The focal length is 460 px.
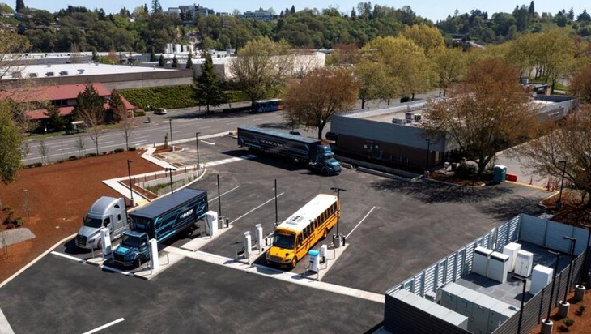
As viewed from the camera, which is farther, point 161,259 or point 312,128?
point 312,128

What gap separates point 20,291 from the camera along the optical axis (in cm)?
2698

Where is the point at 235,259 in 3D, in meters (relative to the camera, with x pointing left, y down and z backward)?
(3.93, 6.13, -30.35)

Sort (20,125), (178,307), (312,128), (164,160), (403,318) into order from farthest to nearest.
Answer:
1. (312,128)
2. (164,160)
3. (20,125)
4. (178,307)
5. (403,318)

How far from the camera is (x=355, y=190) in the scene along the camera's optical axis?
43.7 m

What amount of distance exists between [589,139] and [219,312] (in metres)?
30.4

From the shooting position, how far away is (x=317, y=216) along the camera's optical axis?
1238 inches

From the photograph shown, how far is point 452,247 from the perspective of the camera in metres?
31.6

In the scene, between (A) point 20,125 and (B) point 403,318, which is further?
(A) point 20,125

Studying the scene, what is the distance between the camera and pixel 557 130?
3830 centimetres

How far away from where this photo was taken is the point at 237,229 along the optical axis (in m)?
35.1

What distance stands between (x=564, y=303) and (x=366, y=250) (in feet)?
39.4

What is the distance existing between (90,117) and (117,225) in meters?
34.3

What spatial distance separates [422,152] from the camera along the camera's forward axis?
50.1m

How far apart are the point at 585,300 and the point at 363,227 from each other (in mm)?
14890

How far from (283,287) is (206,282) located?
4686mm

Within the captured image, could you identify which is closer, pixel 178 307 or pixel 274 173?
pixel 178 307

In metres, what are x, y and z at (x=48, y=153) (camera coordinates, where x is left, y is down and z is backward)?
(30.84, -1.67, -57.31)

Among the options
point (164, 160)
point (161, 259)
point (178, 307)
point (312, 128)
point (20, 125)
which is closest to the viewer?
point (178, 307)

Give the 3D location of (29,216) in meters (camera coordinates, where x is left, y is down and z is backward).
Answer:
(21.43, 4.01, -37.04)

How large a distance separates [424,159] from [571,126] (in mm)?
15744

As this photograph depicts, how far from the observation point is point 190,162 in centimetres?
5308

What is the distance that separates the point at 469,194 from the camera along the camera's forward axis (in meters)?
42.5
